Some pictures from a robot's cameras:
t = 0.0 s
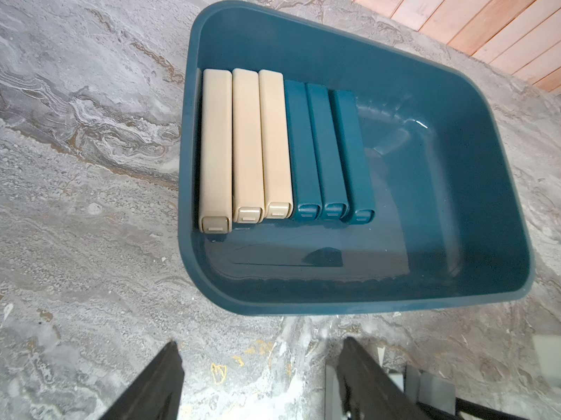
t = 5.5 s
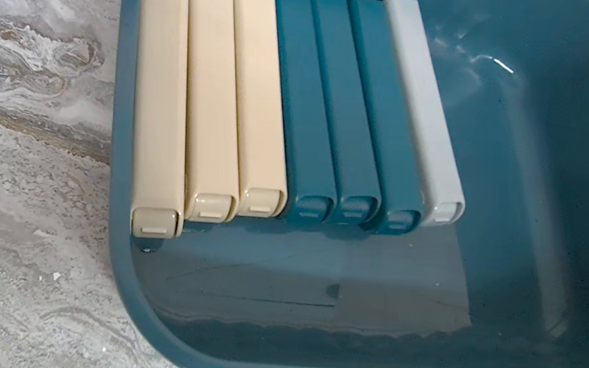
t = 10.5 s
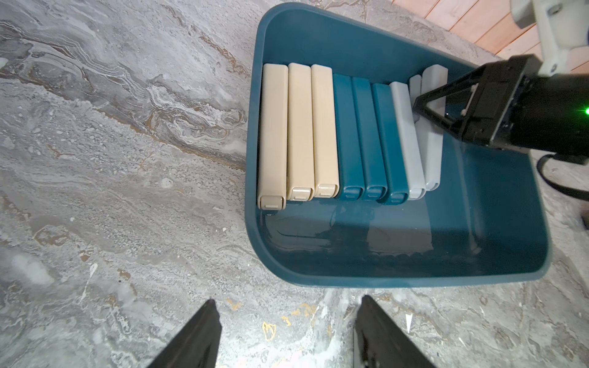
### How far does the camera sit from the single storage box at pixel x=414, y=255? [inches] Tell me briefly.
That's 10.1 inches.

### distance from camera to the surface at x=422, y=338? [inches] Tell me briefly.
It's about 9.4 inches away.

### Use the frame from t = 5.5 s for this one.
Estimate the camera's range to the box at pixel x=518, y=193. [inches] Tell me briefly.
Around 14.7 inches.

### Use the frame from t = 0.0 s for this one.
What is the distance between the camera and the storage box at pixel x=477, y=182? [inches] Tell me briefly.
Looks like 11.8 inches.

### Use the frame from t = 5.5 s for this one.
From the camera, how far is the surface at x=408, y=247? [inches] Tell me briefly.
About 12.2 inches from the camera.

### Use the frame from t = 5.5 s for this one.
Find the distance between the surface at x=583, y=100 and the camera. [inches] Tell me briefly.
About 14.6 inches.

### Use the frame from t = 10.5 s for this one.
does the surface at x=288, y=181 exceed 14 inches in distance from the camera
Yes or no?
no

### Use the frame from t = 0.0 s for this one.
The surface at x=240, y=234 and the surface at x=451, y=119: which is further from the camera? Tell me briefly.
the surface at x=451, y=119

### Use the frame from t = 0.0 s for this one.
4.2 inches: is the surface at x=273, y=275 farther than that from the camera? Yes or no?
yes

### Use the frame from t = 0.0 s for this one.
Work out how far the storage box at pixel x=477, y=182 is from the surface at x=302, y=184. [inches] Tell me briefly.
Looks like 8.9 inches.

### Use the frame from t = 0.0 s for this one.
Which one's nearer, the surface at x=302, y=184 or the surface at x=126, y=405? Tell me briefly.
The surface at x=126, y=405, I think.

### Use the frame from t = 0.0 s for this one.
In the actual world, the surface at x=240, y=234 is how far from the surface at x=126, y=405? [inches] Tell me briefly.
They're about 6.6 inches apart.

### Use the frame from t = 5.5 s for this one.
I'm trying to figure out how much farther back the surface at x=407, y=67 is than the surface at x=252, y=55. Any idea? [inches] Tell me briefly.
The surface at x=407, y=67 is 2.1 inches farther back.

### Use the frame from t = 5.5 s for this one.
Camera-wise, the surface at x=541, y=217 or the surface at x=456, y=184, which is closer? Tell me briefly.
That would be the surface at x=456, y=184.

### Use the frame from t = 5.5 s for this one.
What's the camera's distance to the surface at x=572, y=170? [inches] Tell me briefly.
14.6 inches from the camera.

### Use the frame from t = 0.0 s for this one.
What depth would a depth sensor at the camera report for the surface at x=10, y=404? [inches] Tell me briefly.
Looks like 5.5 inches.

